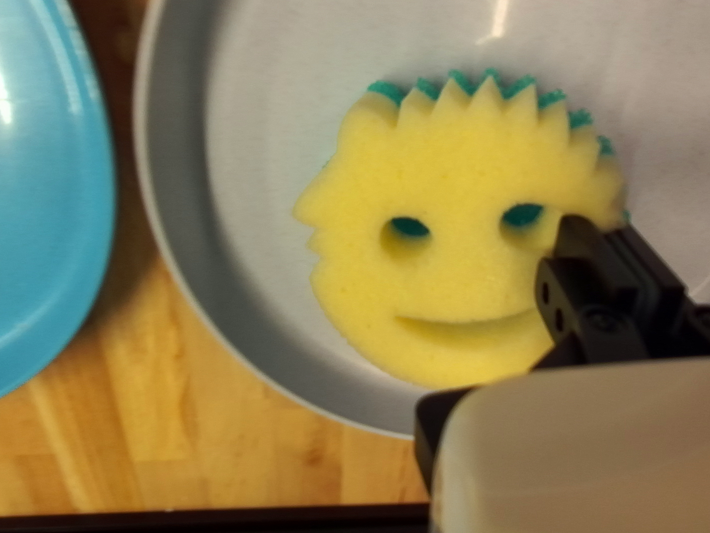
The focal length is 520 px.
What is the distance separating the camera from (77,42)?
14.6cm

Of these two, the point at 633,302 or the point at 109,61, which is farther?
the point at 109,61

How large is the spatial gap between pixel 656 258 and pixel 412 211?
0.065m

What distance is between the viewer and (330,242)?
161mm

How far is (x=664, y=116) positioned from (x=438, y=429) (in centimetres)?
15.5

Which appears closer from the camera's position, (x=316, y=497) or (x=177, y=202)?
(x=177, y=202)

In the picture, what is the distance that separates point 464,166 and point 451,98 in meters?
0.019

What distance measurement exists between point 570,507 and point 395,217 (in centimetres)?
10.4

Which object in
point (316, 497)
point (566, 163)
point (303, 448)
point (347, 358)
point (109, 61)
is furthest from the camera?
point (316, 497)

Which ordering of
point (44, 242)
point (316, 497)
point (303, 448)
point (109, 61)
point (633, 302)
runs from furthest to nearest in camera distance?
1. point (316, 497)
2. point (303, 448)
3. point (44, 242)
4. point (109, 61)
5. point (633, 302)

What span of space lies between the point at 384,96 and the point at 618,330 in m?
0.091

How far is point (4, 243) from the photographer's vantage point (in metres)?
0.200

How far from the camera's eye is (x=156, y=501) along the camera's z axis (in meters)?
0.286

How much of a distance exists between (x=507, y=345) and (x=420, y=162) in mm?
67

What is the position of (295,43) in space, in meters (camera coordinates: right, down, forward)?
(-0.019, -0.071, 0.167)

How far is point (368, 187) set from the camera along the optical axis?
152 mm

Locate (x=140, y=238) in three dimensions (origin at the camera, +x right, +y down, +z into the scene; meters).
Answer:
(-0.082, -0.011, 0.205)

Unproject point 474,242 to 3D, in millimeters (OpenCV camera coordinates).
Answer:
(36, -7, 154)

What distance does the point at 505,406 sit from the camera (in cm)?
7.3

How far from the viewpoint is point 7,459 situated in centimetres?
26.5

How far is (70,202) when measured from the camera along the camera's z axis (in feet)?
0.632

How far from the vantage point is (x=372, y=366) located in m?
0.236

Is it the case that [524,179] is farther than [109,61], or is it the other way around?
[109,61]
